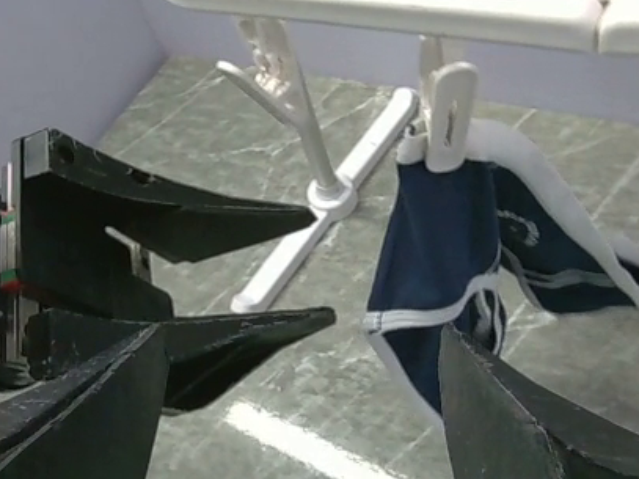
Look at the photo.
If the robot collected items in top-down order as shown in the photo, which of the underwear at (452, 253) or the single white clip at (448, 112) would be collected later? Return JSON.
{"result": "the underwear"}
If the picture were flipped upside down, would the underwear at (452, 253) be above the single white clip at (448, 112)? Return JSON.
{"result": "yes"}
A puck slides from the underwear at (452, 253) horizontally toward the right border of the image. Will it go over the image's central vertical line? Return JSON.
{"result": "no"}
Suppose the single white clip at (448, 112) moved straight down the image without any sideways drift. Would it end up in the right half of the frame? Return JSON.
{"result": "yes"}
